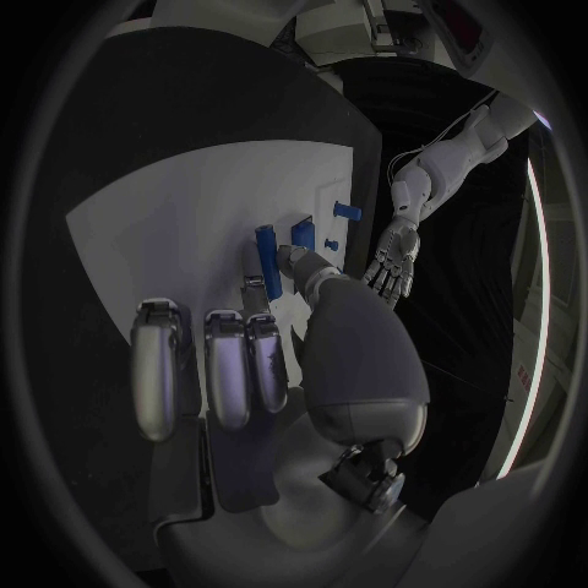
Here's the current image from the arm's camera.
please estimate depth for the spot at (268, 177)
About 5.9 inches
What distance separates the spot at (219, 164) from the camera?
About 4.3 inches
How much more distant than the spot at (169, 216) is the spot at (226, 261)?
About 2.0 inches
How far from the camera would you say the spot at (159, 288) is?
About 3.8 inches
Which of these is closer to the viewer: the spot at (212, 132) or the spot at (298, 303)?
The spot at (212, 132)
